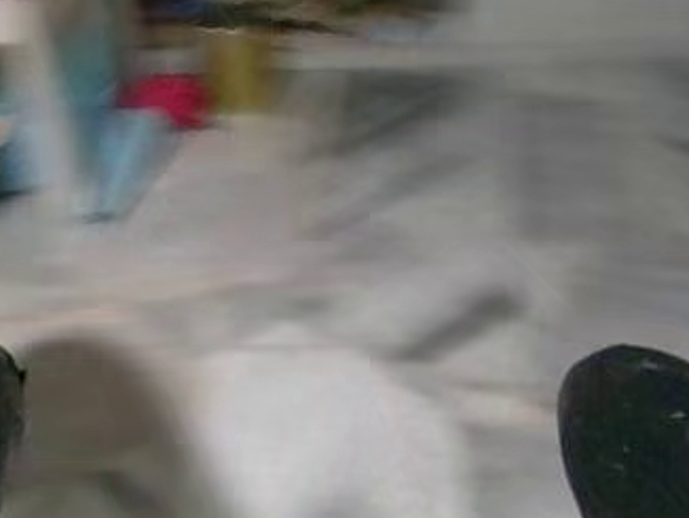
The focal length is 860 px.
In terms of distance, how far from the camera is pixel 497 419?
103.4cm

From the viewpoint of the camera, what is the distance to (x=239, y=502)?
951mm

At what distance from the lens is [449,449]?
1003 mm

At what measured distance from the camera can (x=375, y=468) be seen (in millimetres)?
987

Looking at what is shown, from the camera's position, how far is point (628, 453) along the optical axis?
0.289ft

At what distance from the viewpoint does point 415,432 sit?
1.024 metres

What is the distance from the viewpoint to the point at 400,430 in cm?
102.7
